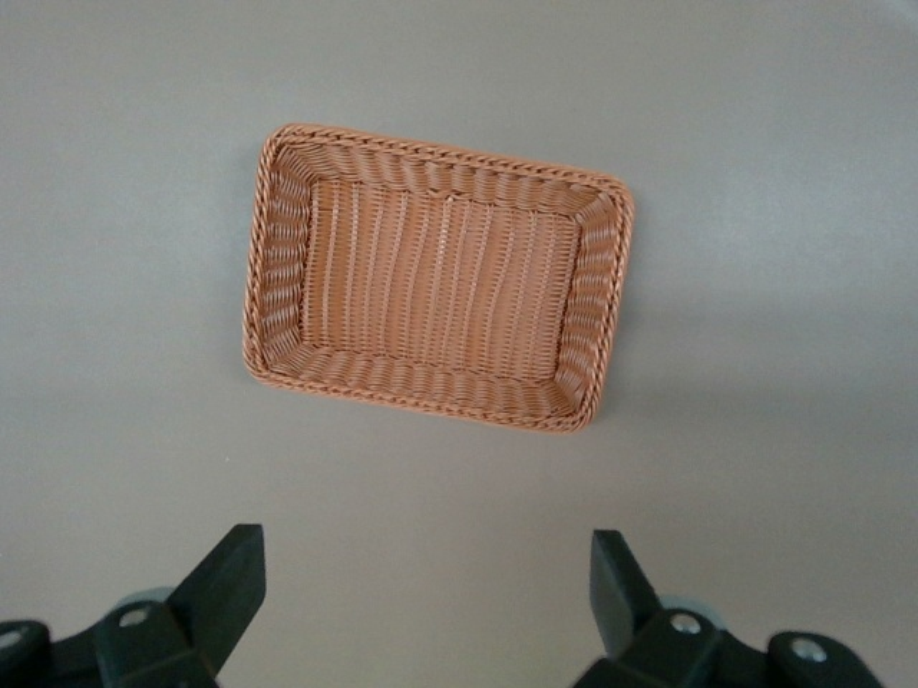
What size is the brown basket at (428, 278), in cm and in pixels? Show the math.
Actual size ≈ 34.6 cm
Opposite edges: (251, 248), (617, 308)
Size in the image = √((617 − 251)² + (308 − 248)²) = 371 px
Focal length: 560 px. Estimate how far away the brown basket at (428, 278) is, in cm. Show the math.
Distance from the camera = focal length × actual size / size in the image = 560 × 34.6 / 371 = 52.2 cm
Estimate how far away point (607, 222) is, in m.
0.521
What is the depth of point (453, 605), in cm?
63.6
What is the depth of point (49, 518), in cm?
63.1
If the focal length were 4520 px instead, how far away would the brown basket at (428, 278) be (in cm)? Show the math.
Distance from the camera = focal length × actual size / size in the image = 4520 × 34.6 / 371 = 421.5 cm
